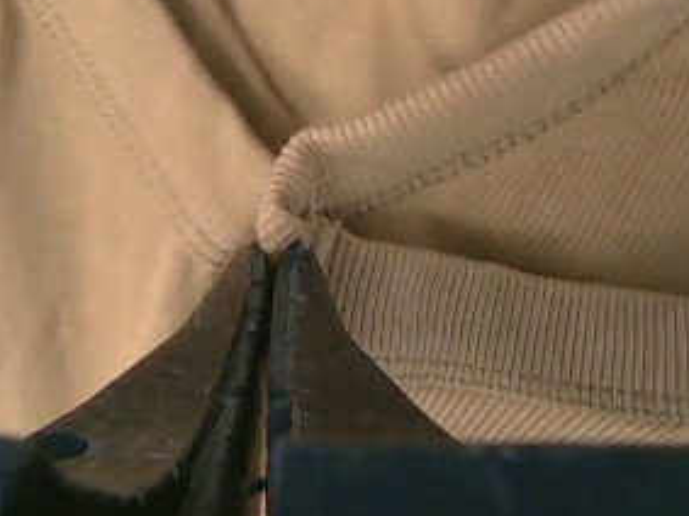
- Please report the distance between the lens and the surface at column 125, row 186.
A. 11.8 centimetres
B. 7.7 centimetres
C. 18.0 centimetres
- C
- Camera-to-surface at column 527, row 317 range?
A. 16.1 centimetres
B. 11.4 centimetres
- A
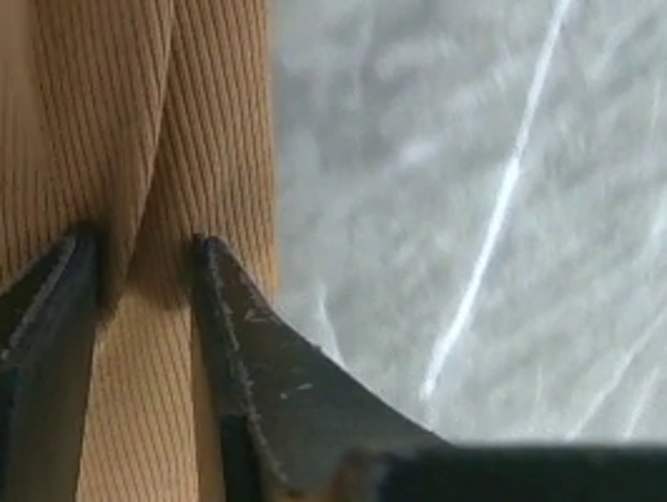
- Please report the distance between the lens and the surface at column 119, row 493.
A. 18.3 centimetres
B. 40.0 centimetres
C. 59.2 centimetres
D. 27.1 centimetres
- A
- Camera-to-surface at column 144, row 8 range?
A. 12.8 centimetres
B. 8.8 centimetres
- A
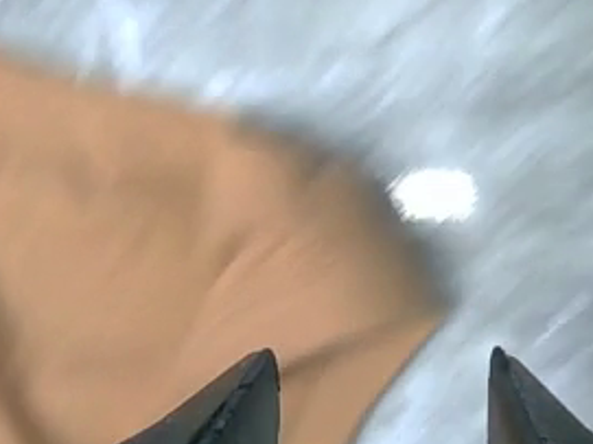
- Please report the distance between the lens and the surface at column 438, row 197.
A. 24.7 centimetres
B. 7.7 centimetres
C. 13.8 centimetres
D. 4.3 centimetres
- A
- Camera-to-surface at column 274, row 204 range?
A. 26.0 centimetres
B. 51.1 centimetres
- A
